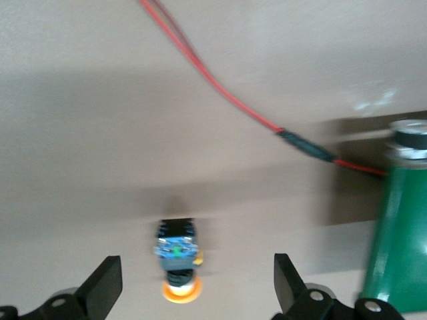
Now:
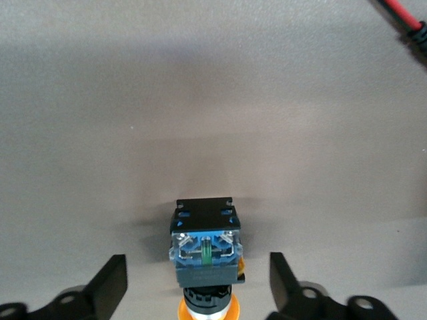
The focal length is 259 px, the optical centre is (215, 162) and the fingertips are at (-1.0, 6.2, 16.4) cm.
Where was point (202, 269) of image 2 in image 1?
[175, 259]
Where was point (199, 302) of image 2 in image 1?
[174, 279]
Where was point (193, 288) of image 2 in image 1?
[170, 271]
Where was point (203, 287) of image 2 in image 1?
[176, 270]
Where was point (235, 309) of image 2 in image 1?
[199, 285]
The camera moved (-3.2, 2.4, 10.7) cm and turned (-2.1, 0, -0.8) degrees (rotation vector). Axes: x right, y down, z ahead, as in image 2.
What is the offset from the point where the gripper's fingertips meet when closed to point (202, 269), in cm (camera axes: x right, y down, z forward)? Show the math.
Same point in image 1: (175, 259)
Lens distortion: small
With the camera's turn undone = (175, 259) rotated by (2.1, 0, 0.8) degrees = (174, 248)
Shift in x = 174 - 202 = -28 px
Pixels from centre = 174 - 215 = -41 px
Depth = (focal length · move right - pixels from centre · move ahead) / shift = (259 · (-3.2) - (-41) · 10.7) / (-28) = (-828.8 - (-438.7)) / (-28) = -390.1 / (-28) = 13.9 cm
Right of the camera = (x - centre x) · depth / focal length = (202 - 215) · 13.9 / 259 = -0.7 cm
Down from the camera = (y - centre y) · depth / focal length = (269 - 162) · 13.9 / 259 = 5.7 cm
Offset = (right, down, depth) - fingertips = (-0.7, 5.7, 13.9) - (-1.0, 6.2, 16.4) = (0.3, -0.5, -2.5) cm
Between the fingers? yes
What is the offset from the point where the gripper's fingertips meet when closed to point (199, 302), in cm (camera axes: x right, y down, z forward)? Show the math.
Same point in image 1: (174, 279)
Lens distortion: small
With the camera's turn undone = (174, 279) rotated by (2.1, 0, 0.8) degrees = (173, 267)
Shift in y = 267 - 302 = -35 px
Pixels from centre = 267 - 162 = 105 px
Depth = (focal length · move down - pixels from centre · move ahead) / shift = (259 · 2.4 - 105 · 10.7) / (-35) = (621.6 - 1123.5) / (-35) = -501.9 / (-35) = 14.3 cm
Right of the camera = (x - centre x) · depth / focal length = (199 - 215) · 14.3 / 259 = -0.9 cm
Down from the camera = (y - centre y) · depth / focal length = (302 - 162) · 14.3 / 259 = 7.7 cm
Offset = (right, down, depth) - fingertips = (-0.9, 7.7, 14.3) - (-1.0, 6.2, 16.4) = (0.1, 1.5, -2.1) cm
Between the fingers? maybe
